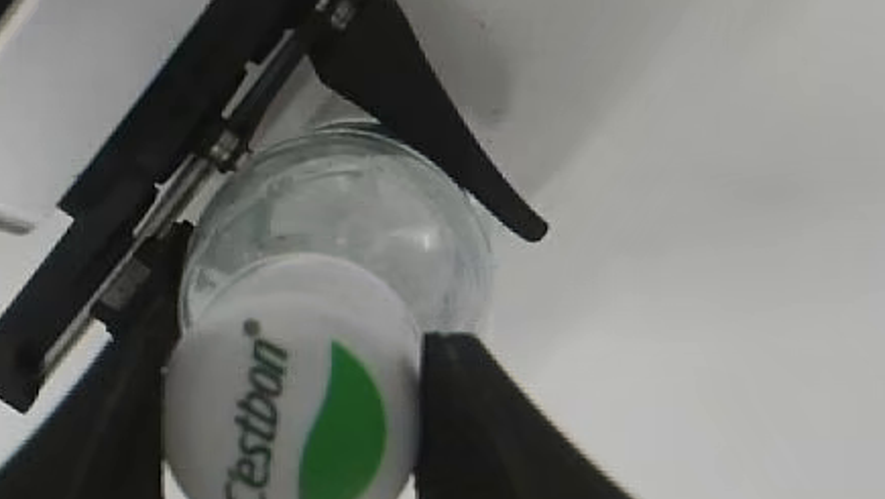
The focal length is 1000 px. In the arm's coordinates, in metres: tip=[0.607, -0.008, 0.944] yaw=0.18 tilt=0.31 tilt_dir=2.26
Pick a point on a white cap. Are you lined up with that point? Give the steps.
White cap: pixel (293, 430)
Spot straight below the gripper: (294, 408)
Error right in the picture ≈ 0.002 m
Error up in the picture ≈ 0.005 m (measured in the arm's xy plane; from this camera angle, the point appears below the landing spot)
Picture right, in the arm's axes = (cos(yaw), sin(yaw)) = (cos(0.18), sin(0.18)) = (0.984, 0.179)
Picture up, in the arm's axes = (-sin(yaw), cos(yaw)) = (-0.179, 0.984)
Move = error right × picture right + error up × picture up = 0.002 × (0.984, 0.179) + 0.005 × (-0.179, 0.984) = (0.001, 0.005) m
Goal = tip + move = (0.607, -0.008) + (0.001, 0.005) = (0.608, -0.003) m
Length of the move = √(0.001² + 0.005²) = 0.005 m
Lined up (within 0.02 m)? 0.005 < 0.02, so yes
